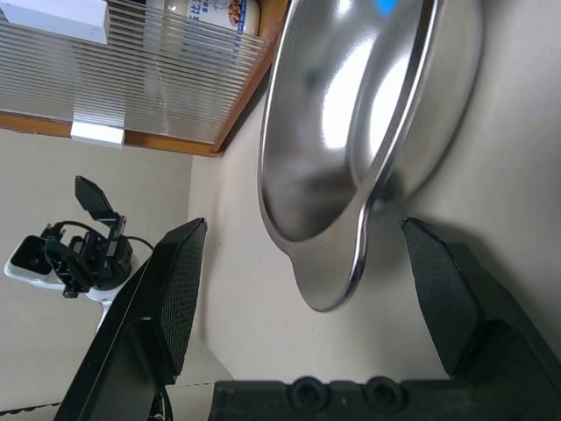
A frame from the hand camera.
closer to camera: the white bottle at pixel [206, 13] or pixel [431, 296]?
pixel [431, 296]

Please determine how far apart pixel [415, 97] and the white bottle at pixel [206, 13] are.
253 mm

distance from pixel [431, 296] to pixel [377, 381]?
33 mm

Which sits further from the lens, pixel [201, 103] or pixel [243, 59]?
pixel [201, 103]

Estimate how far from the lens pixel [377, 381] is.
64 mm

